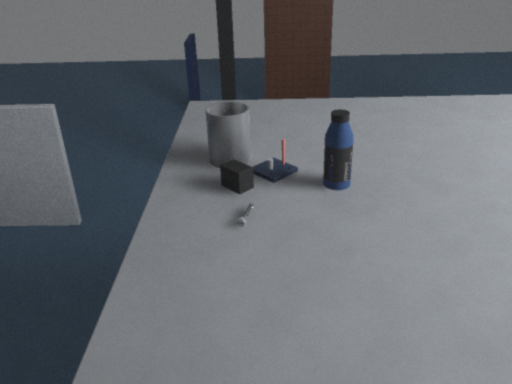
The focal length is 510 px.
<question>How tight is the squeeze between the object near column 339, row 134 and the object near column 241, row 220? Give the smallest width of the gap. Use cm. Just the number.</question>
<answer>14</answer>
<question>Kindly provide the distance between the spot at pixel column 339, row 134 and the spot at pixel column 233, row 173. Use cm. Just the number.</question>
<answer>19</answer>
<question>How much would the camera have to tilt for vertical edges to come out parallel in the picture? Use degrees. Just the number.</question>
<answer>29</answer>
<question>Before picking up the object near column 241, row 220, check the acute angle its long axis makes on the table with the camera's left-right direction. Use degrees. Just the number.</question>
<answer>73</answer>
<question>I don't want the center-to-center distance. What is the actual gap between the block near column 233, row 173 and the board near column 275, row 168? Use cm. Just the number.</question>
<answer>4</answer>
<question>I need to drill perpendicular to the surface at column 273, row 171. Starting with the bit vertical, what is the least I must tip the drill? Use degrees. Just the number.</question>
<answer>5</answer>
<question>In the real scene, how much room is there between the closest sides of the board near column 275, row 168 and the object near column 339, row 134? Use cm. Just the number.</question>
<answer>6</answer>
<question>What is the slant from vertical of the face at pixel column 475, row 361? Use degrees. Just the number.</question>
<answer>90</answer>
